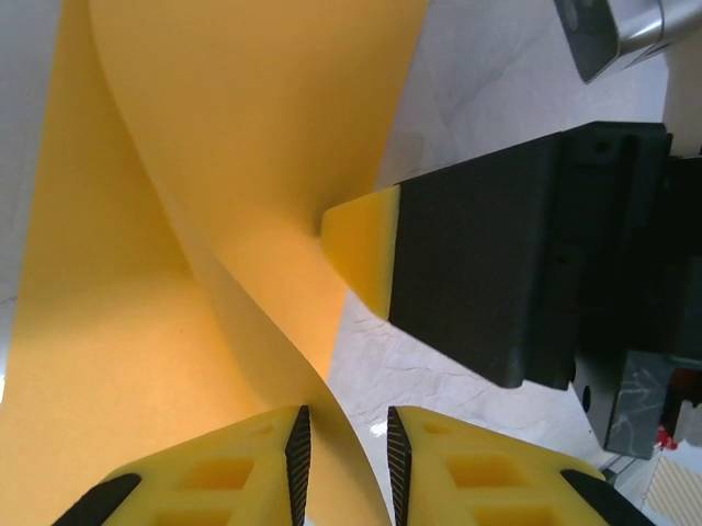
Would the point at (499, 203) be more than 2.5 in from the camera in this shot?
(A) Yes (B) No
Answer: A
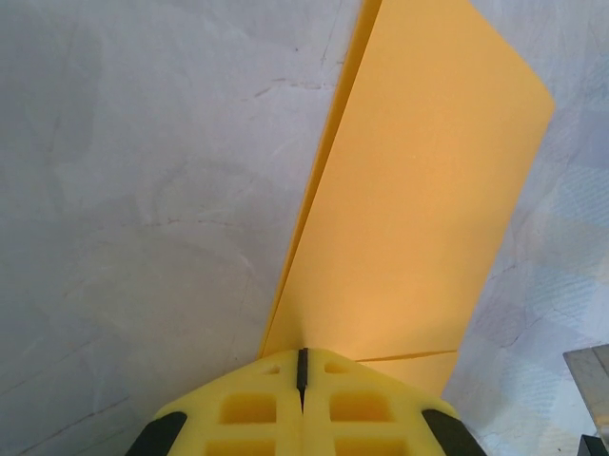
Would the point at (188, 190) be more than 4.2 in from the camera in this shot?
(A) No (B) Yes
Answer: A
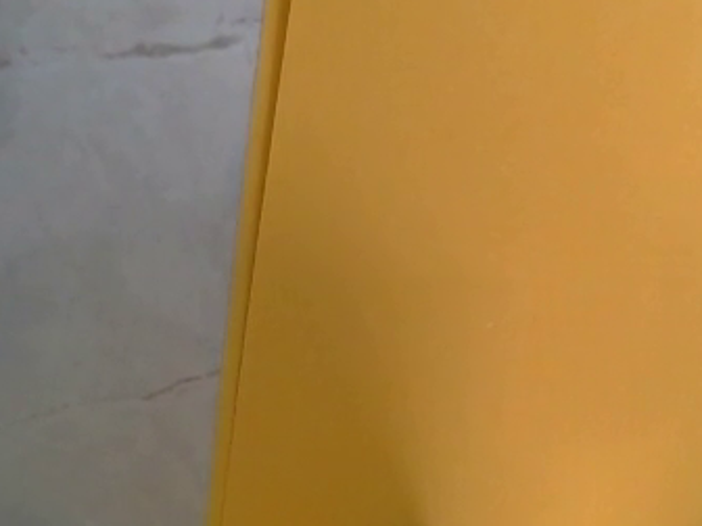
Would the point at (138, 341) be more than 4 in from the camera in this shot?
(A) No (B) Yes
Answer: A
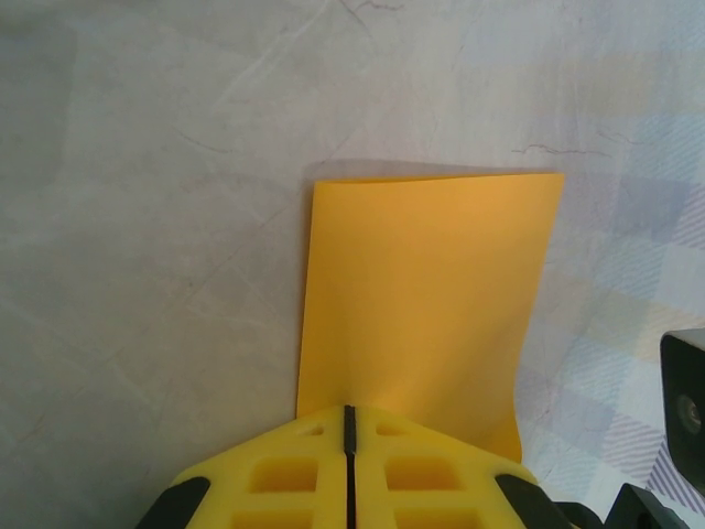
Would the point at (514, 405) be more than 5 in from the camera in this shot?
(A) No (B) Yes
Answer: B
